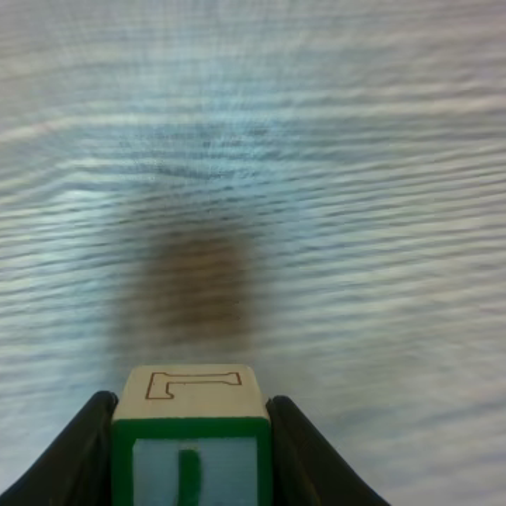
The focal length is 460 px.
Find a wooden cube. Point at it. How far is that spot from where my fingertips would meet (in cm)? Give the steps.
Where the fingertips would meet: at (204, 418), depth ~ 9.5 cm
Wooden cube: at (191, 429), depth ~ 7.5 cm
Forward = object depth - fingertip depth = 7.5 - 9.5 = -2.0 cm
Right of the fingertips ~ -0.2 cm
Down from the fingertips ~ -0.5 cm
Distance = sqrt(forward**2 + right**2 + down**2) = sqrt((-2.0)**2 + (-0.2)**2 + (-0.5)**2) = 2.1 cm
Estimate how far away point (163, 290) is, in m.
0.145
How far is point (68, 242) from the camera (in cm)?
14.4
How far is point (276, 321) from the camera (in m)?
0.146
